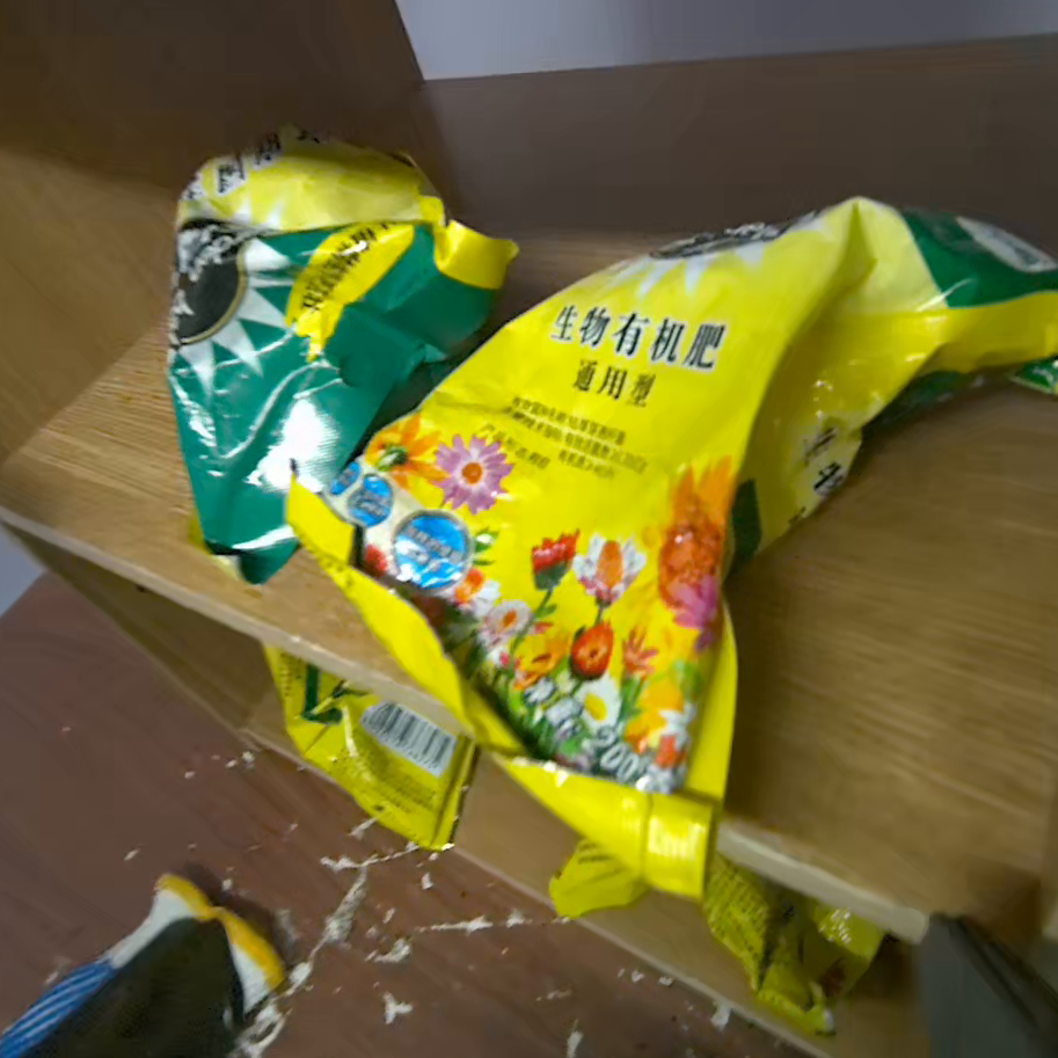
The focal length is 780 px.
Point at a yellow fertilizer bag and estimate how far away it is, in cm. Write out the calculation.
Pixel: (531, 533)
Endpoints: (459, 718), (1035, 249)
Size in the image = √((1035 − 459)² + (718 − 249)²) = 743 px
True size ≈ 11.5 cm
Depth = focal length × true size / size in the image = 780 × 11.5 / 743 = 12.1 cm
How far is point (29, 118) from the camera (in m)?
0.216
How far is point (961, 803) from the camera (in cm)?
11.4
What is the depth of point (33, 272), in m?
0.225
